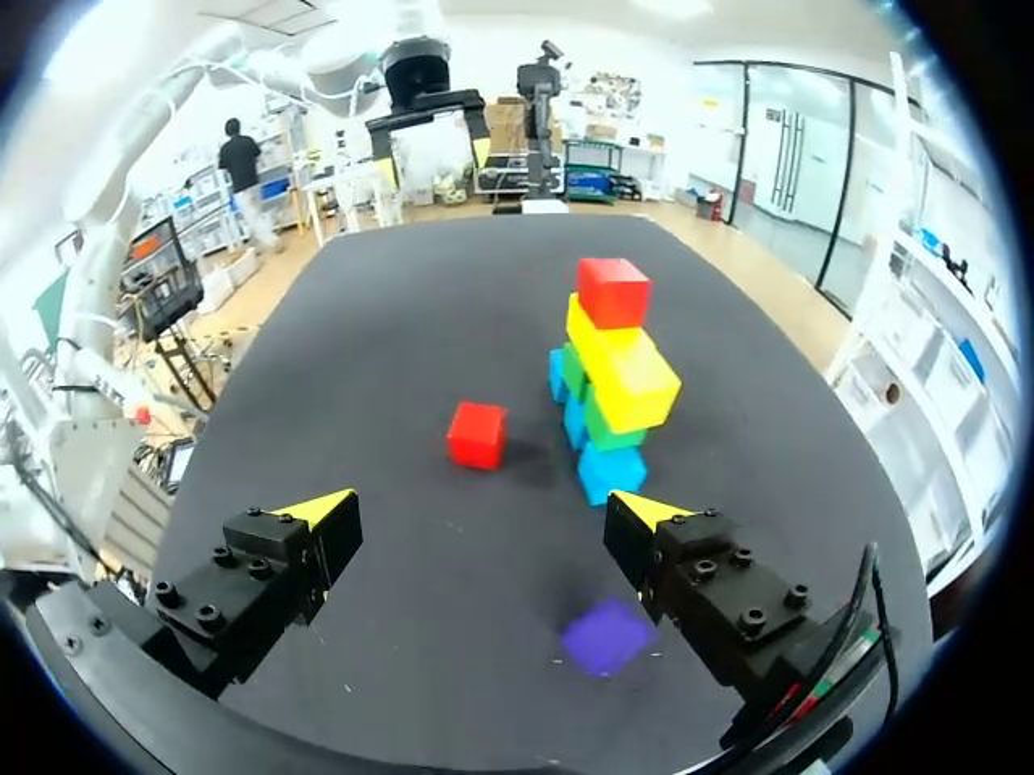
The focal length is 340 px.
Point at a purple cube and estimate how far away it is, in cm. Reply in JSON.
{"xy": [608, 636], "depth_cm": 11.2}
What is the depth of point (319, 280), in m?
0.462
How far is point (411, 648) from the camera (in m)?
0.132
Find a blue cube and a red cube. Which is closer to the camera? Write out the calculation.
Blue cube: pixel (558, 386), depth ≈ 24.9 cm
Red cube: pixel (479, 423), depth ≈ 20.9 cm
Depths: 20.9 < 24.9
Answer: red cube
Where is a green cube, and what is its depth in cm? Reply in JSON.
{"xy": [605, 439], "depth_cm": 17.9}
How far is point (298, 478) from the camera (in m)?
0.212
